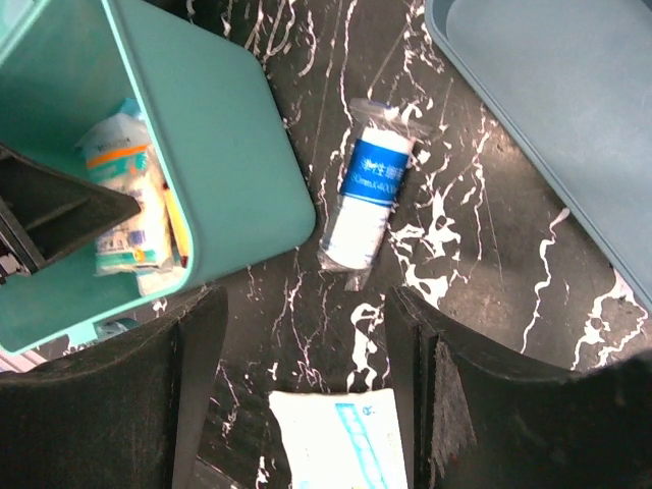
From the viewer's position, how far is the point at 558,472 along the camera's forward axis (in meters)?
0.049

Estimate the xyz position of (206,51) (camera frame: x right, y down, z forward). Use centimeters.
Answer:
(-6.8, -11.2, 22.6)

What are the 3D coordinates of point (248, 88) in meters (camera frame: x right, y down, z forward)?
(-0.050, -0.101, 0.252)

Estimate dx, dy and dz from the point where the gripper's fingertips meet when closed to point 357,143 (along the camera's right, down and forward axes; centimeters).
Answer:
(2.6, -7.9, 8.8)

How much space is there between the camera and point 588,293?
214 mm

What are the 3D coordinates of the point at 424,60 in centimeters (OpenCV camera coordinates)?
(5.7, -11.0, 23.4)

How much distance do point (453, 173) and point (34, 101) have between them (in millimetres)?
274

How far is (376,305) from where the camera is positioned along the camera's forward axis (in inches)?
10.79

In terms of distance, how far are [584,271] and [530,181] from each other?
0.056 m

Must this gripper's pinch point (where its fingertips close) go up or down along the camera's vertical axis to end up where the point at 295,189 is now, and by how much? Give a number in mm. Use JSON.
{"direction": "up", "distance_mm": 54}

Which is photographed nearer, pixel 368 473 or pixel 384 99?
pixel 384 99

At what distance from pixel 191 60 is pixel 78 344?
0.170m

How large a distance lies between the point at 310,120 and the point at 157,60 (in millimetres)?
111

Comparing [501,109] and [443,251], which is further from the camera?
[443,251]

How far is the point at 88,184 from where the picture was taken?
0.844 ft

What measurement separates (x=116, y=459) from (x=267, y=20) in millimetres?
286

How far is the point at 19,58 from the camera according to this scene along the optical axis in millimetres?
221

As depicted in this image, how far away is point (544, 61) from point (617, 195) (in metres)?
0.078

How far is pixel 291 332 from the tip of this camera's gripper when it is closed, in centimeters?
17.0

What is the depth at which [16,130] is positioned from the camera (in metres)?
0.286

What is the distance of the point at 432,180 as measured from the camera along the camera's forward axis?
0.243 meters

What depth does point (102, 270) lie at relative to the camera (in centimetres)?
32.7

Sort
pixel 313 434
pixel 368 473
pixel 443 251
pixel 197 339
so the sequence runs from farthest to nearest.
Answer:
pixel 313 434 > pixel 368 473 > pixel 443 251 > pixel 197 339

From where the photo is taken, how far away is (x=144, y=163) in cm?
29.9

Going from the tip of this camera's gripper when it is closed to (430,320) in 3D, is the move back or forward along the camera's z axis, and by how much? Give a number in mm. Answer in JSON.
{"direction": "back", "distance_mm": 45}

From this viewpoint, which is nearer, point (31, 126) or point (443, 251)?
point (443, 251)

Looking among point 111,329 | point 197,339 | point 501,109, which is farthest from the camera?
point 111,329
